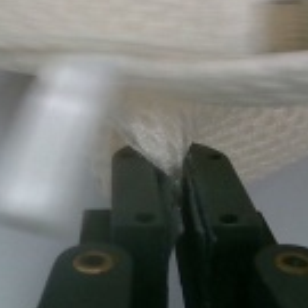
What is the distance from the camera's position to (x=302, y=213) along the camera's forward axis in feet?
0.46

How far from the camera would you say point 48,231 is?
126 millimetres

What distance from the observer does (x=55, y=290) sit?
65mm

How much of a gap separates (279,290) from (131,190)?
0.03m

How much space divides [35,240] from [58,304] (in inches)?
2.60

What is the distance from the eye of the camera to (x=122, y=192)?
0.292 ft

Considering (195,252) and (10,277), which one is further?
(10,277)

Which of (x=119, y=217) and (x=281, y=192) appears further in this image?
(x=281, y=192)

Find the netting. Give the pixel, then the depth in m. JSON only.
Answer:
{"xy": [172, 147], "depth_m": 0.115}

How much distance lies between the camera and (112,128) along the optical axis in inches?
4.86

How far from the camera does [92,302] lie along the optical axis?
0.06 meters

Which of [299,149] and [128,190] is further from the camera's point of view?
[299,149]

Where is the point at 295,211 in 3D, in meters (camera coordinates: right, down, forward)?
(0.039, 0.016, 0.139)

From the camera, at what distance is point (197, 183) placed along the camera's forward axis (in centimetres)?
9.1

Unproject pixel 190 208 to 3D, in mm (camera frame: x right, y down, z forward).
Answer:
(6, 10, 89)

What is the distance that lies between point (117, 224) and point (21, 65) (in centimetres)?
6.0

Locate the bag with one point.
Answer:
(229,17)

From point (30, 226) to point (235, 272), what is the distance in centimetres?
6.5

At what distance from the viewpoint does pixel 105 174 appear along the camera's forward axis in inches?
5.04
